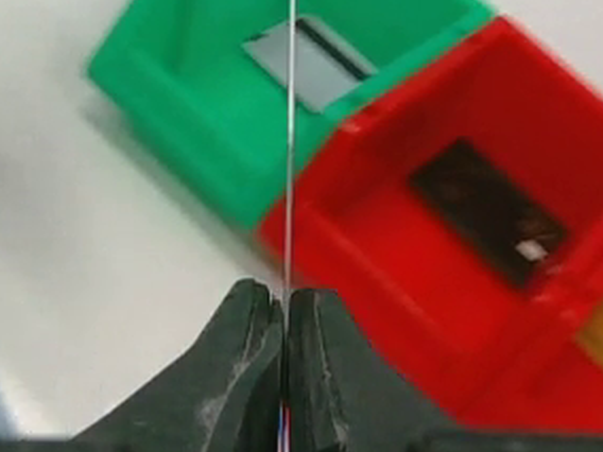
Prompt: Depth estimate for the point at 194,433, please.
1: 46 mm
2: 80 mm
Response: 2

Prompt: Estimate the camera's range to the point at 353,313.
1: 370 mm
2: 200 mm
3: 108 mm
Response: 1

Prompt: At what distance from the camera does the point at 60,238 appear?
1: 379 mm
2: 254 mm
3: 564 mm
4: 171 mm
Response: 1

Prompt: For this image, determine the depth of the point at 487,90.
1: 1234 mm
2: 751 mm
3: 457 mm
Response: 3

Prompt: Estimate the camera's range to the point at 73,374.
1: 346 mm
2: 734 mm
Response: 1

